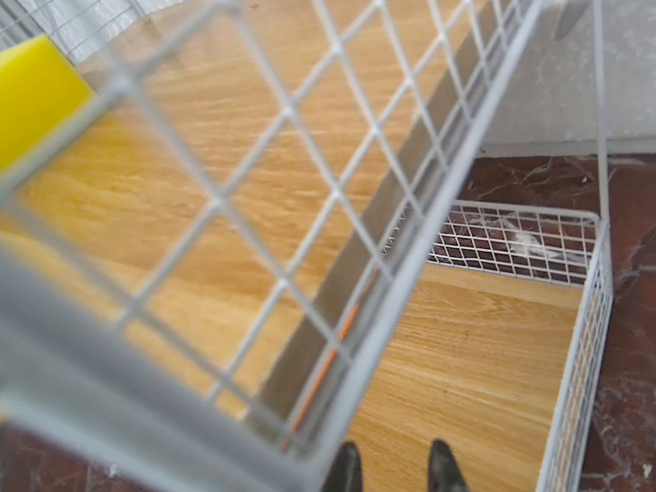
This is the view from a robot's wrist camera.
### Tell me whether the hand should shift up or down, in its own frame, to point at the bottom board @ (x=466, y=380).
down

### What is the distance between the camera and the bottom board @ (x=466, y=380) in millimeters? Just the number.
297

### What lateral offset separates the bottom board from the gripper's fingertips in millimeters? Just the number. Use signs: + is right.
56

